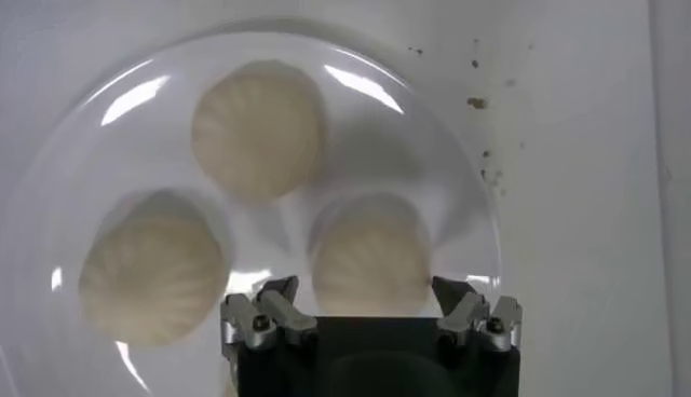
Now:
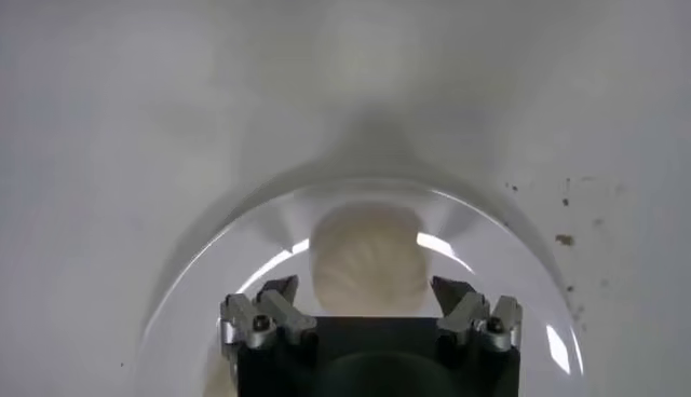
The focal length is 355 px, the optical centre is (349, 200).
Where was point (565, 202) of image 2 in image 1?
[474, 64]
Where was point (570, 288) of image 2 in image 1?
[487, 153]
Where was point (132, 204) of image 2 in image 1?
out of view
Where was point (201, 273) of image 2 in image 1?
[74, 150]
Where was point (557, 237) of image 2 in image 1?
[469, 101]
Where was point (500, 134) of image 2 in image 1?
out of view
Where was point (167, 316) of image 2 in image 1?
[40, 199]
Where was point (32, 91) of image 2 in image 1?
out of view
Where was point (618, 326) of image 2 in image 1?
[539, 190]
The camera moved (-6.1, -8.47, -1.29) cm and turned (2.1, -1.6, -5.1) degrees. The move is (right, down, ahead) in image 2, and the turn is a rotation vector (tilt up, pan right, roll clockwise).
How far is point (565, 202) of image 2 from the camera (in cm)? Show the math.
In image 1: (474, 64)
Lens distortion: small
Corrected for the turn = (474, 64) rotated by (-2.1, 1.6, 5.1) degrees = (495, 89)
Disparity in y = 89 - 202 = -113 px
Pixels from centre = 89 - 200 = -111 px
Depth = (focal length × move down - pixels from centre × move ahead) / disparity = (355 × (-8.47) - (-111) × (-1.29)) / (-113) = (-3006.85 - 143.19) / (-113) = -3150.04 / (-113) = 27.9 cm
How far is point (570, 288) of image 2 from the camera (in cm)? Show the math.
In image 1: (487, 153)
Lens distortion: small
Corrected for the turn = (487, 153) rotated by (-2.1, 1.6, 5.1) degrees = (501, 179)
Disparity in y = 179 - 288 = -109 px
Pixels from centre = 179 - 200 = -21 px
Depth = (focal length × move down - pixels from centre × move ahead) / disparity = (355 × (-8.47) - (-21) × (-1.29)) / (-109) = (-3006.85 - 27.09) / (-109) = -3033.94 / (-109) = 27.8 cm
